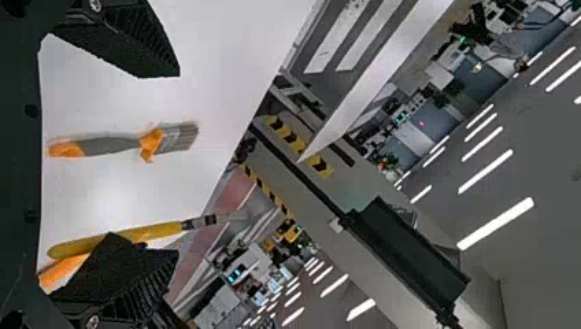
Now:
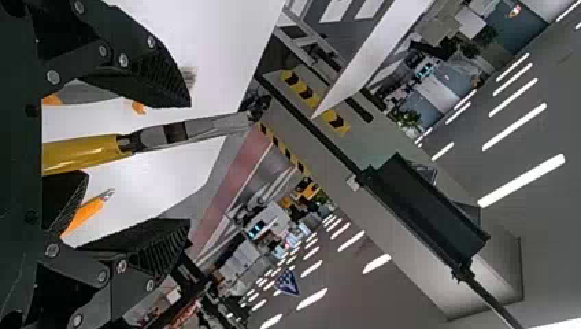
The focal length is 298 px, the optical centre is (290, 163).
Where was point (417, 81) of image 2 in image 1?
[394, 126]
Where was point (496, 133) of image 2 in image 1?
[470, 177]
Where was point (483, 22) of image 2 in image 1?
[450, 76]
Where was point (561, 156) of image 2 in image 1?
[530, 200]
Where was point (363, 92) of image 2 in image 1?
[345, 138]
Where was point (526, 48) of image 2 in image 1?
[490, 100]
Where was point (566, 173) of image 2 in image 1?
[536, 217]
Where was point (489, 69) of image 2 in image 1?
[460, 117]
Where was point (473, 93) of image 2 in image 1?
[446, 139]
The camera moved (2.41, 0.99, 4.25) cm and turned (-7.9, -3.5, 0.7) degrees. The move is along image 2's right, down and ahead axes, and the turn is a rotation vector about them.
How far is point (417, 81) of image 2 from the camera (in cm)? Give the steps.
In image 1: (394, 126)
Lens distortion: small
Corrected for the turn = (394, 126) rotated by (7.9, 3.5, -0.7) degrees = (417, 80)
Parallax in y = 80 − 81 = -1 px, too small to triangulate
Depth ≈ 1162.9 cm
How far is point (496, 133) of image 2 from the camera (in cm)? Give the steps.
In image 1: (470, 177)
Lens distortion: small
Corrected for the turn = (470, 177) rotated by (7.9, 3.5, -0.7) degrees = (496, 133)
Parallax in x = 496 − 496 = 0 px, too small to triangulate
Depth ≈ 606.3 cm
